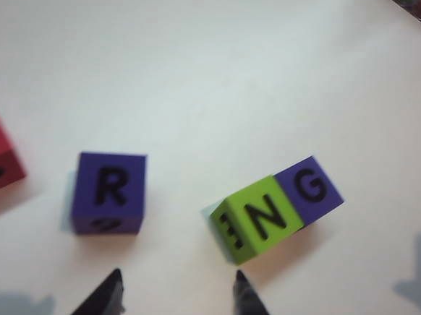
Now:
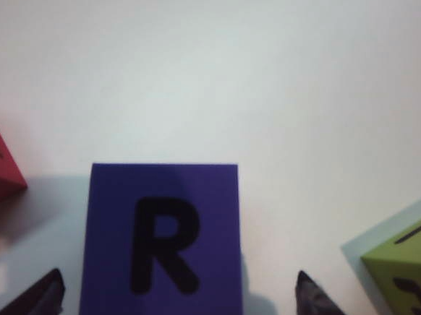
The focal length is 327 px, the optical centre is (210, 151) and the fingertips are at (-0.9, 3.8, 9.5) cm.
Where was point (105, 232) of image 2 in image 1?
[86, 179]
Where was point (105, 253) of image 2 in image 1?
[85, 187]
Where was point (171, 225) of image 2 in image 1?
[115, 178]
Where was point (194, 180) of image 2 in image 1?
[127, 161]
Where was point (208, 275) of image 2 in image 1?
[131, 198]
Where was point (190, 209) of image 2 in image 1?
[124, 172]
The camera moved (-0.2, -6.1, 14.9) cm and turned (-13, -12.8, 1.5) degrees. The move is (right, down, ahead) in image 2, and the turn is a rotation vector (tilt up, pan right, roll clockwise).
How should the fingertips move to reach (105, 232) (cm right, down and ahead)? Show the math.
Same point in image 1: (86, 179)
Lens distortion: small
With the camera's turn undone = (86, 179) rotated by (13, 12.8, -1.5) degrees = (164, 107)
Shift in y = 107 - 232 = -125 px
Pixels from centre = 107 - 151 = -44 px
Depth = (focal length * move down - pixels from centre * move ahead) / shift = (327 * (-6.1) - (-44) * 14.9) / (-125) = (-1994.7 - (-655.6)) / (-125) = -1339.1 / (-125) = 10.7 cm
Right of the camera = (x - centre x) * depth / focal length = (105 - 210) * 10.7 / 327 = -3.4 cm
Down from the camera = (y - centre y) * depth / focal length = (232 - 151) * 10.7 / 327 = 2.7 cm
Offset = (right, down, depth) - fingertips = (-3.4, 2.7, 10.7) - (-0.9, 3.8, 9.5) = (-2.5, -1.1, 1.2) cm
Between the fingers? no
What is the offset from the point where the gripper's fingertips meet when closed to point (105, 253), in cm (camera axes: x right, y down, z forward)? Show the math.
Same point in image 1: (85, 187)
Lens distortion: small
With the camera's turn undone = (85, 187) rotated by (13, 12.8, -1.5) degrees = (164, 114)
Shift in y = 114 - 253 = -139 px
Pixels from centre = 114 - 151 = -37 px
Depth = (focal length * move down - pixels from centre * move ahead) / shift = (327 * (-6.1) - (-37) * 14.9) / (-139) = (-1994.7 - (-551.3)) / (-139) = -1443.4 / (-139) = 10.4 cm
Right of the camera = (x - centre x) * depth / focal length = (105 - 210) * 10.4 / 327 = -3.3 cm
Down from the camera = (y - centre y) * depth / focal length = (253 - 151) * 10.4 / 327 = 3.2 cm
Offset = (right, down, depth) - fingertips = (-3.3, 3.2, 10.4) - (-0.9, 3.8, 9.5) = (-2.4, -0.6, 0.9) cm
Between the fingers? maybe
